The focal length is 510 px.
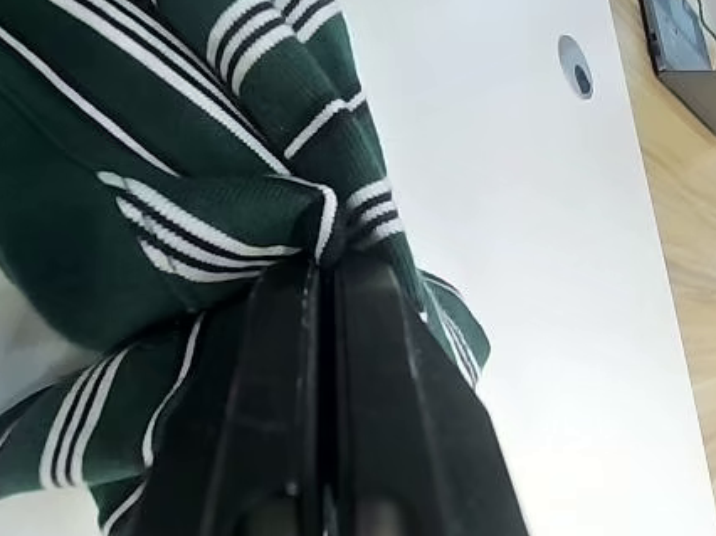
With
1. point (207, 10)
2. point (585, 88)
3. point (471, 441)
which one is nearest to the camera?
point (471, 441)

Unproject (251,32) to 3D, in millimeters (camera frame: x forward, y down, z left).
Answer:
(86, -41, 19)

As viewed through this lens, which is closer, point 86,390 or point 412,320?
point 412,320

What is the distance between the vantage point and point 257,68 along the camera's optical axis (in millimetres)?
87

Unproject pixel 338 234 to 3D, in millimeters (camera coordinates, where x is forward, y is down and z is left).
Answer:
(87, -6, 3)

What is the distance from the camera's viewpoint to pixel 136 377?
9.2 cm

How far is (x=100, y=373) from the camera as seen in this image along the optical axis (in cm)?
10.0

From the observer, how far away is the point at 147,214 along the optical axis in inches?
3.42

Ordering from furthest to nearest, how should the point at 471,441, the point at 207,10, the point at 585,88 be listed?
the point at 585,88, the point at 207,10, the point at 471,441

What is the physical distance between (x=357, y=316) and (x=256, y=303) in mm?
14

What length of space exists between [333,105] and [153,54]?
0.033 meters

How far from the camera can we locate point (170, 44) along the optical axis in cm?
8.8

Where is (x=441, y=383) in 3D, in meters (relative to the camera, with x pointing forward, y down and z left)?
(0.064, 0.014, -0.010)

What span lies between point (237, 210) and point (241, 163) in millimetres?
10

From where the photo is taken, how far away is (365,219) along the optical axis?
8.9 centimetres

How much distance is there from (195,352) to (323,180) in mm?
37

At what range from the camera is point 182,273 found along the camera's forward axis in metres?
0.088

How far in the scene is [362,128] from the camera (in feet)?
0.305

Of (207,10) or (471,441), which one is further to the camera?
(207,10)

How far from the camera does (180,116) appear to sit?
8.8 centimetres

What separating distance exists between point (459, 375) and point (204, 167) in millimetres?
56

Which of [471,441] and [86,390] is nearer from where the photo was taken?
[471,441]

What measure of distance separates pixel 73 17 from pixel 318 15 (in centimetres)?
4.7
